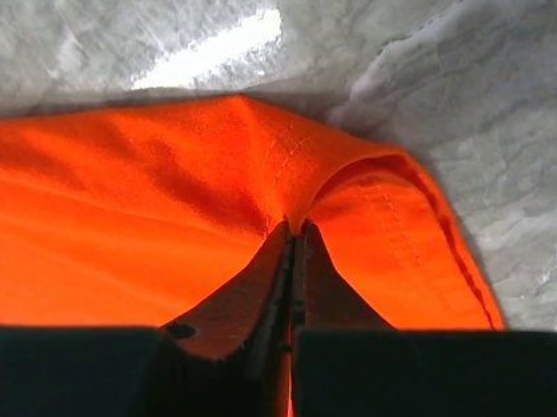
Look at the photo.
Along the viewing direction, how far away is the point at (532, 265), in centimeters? 17.0 cm
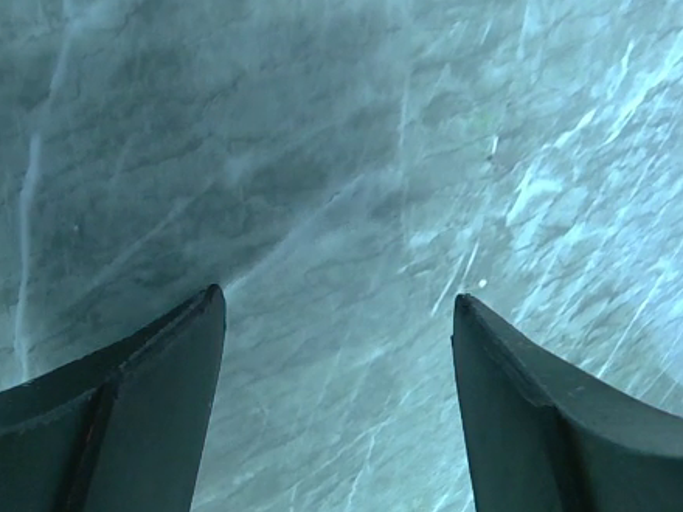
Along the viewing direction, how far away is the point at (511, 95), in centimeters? 17.3 cm
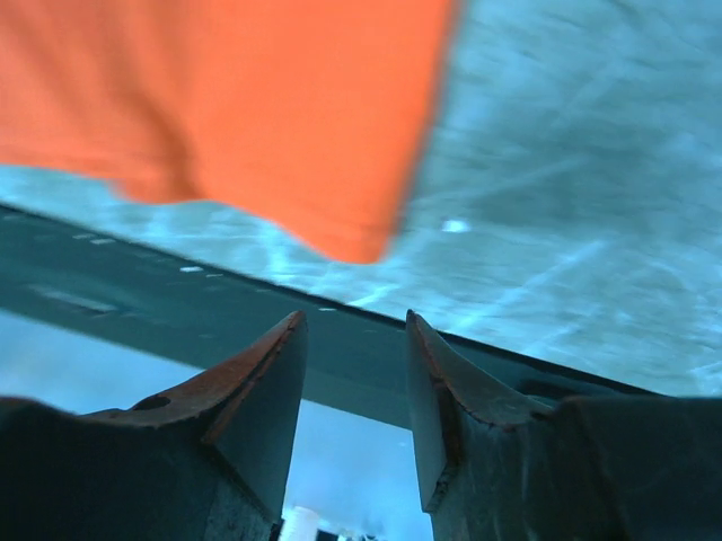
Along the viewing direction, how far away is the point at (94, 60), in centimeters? 15.7 cm
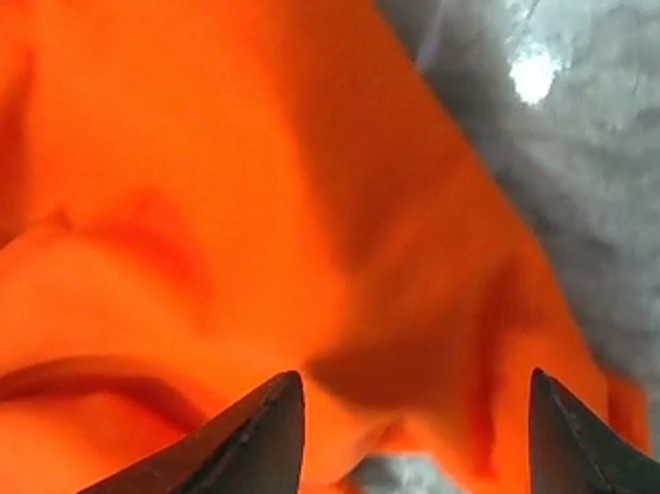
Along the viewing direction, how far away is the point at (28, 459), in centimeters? 23.0 cm
